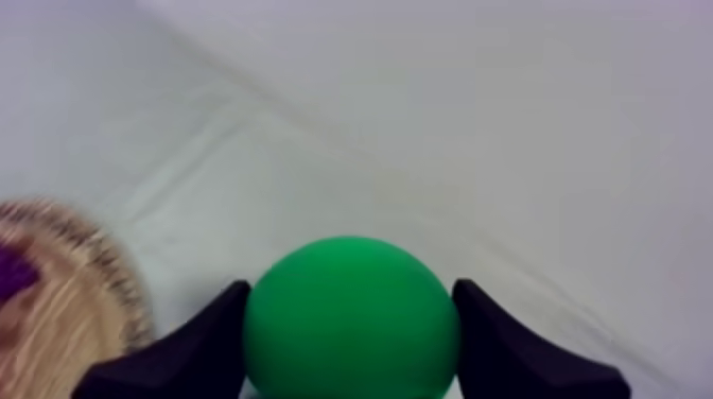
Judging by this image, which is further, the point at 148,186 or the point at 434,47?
the point at 434,47

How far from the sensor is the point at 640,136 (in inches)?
17.55

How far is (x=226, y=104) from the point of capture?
0.45 meters

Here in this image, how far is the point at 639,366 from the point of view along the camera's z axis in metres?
0.48

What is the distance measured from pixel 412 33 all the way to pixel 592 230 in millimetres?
336

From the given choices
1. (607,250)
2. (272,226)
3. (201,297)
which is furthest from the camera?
(607,250)

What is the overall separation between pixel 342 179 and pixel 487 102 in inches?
7.87

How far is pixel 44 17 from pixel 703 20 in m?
0.95

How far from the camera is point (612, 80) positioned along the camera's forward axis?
0.45 meters

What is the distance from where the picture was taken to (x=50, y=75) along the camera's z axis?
0.38m

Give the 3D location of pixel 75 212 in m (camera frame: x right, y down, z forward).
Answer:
(-0.293, 0.011, 0.337)

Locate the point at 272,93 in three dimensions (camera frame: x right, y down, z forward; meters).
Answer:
(-0.115, -0.128, 0.470)

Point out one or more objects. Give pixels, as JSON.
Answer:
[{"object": "green pear", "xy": [350, 319]}]

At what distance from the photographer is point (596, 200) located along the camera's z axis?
45.9 cm

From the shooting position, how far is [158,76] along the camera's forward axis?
434 millimetres

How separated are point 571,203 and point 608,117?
12.4 centimetres

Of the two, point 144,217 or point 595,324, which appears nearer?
point 144,217

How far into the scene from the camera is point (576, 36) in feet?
1.47
